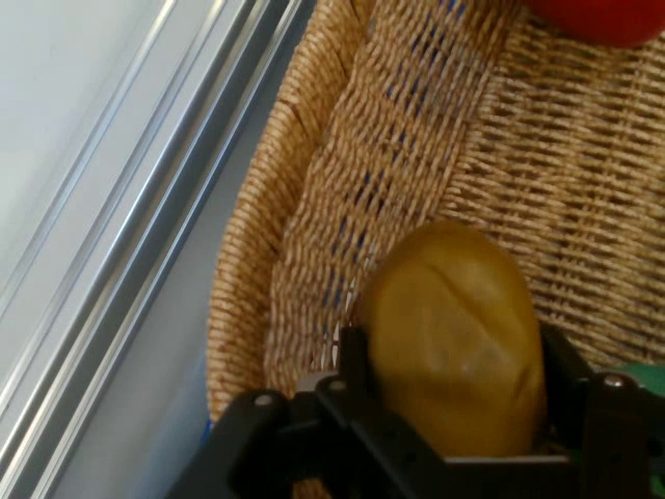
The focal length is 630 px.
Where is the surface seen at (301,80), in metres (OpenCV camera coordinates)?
(-0.010, -0.052, 0.194)

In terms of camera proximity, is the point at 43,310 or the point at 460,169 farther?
the point at 43,310

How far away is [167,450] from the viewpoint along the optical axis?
1.022 feet

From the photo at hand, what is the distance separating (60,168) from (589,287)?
0.271 m

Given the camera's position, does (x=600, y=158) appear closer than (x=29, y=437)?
Yes

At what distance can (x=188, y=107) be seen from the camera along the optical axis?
1.057ft

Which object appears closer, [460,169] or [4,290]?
[460,169]

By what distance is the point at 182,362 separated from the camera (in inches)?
12.63

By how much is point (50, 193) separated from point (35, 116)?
4.7 centimetres

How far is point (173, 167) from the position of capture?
32.4 cm

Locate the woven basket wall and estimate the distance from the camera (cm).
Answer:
(312,208), 21.5 cm

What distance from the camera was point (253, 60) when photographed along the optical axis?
340mm

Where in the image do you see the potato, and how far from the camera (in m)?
[457,337], 0.155 m

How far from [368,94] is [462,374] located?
0.374 feet

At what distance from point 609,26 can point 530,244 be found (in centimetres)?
7.7

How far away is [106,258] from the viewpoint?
1.023 ft

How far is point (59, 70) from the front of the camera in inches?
13.96

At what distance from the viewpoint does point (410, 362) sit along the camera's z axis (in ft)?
0.518

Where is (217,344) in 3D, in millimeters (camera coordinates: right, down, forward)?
(-32, 27, 177)
